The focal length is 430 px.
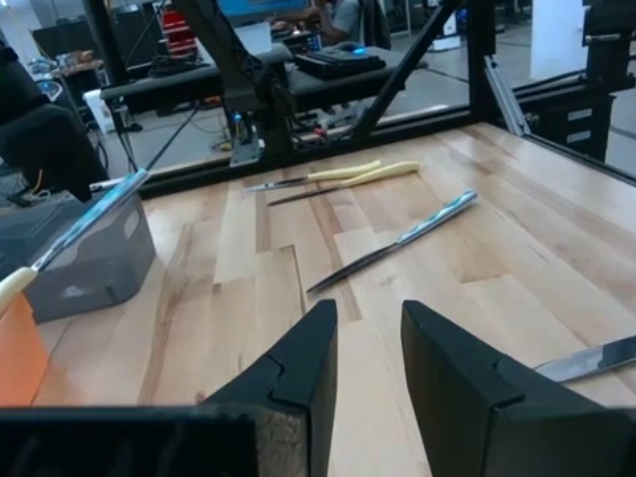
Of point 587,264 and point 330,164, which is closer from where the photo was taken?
point 587,264

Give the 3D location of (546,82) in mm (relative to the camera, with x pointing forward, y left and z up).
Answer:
(816, -443, 302)

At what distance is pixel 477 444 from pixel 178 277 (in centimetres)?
44.0

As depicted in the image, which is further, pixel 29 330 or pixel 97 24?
pixel 97 24

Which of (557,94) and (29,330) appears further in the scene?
(557,94)

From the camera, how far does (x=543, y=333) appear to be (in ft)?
0.955

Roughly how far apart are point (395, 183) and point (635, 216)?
0.905 ft

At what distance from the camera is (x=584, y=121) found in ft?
2.527

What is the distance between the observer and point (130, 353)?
0.367 m

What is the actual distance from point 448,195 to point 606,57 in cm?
49.7

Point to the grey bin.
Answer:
(29, 259)

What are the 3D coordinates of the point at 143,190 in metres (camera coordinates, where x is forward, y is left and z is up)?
(0.730, 0.293, 0.081)

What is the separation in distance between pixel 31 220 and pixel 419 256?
534 mm

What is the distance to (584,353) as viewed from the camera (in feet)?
0.874

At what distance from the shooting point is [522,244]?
0.392 m

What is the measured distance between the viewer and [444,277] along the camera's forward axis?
0.370 meters

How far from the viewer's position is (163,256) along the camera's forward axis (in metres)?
0.522

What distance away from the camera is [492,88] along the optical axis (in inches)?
27.73
